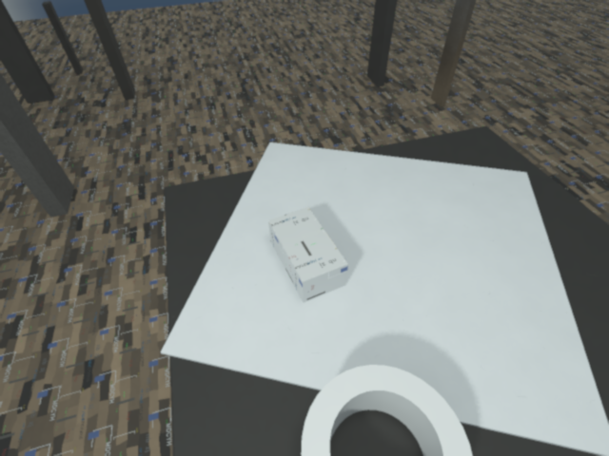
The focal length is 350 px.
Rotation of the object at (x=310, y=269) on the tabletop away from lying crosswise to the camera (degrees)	65°
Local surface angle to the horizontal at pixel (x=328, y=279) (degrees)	90°
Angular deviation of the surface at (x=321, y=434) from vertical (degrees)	90°
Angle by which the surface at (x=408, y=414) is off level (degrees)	90°
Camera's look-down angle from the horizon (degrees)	47°
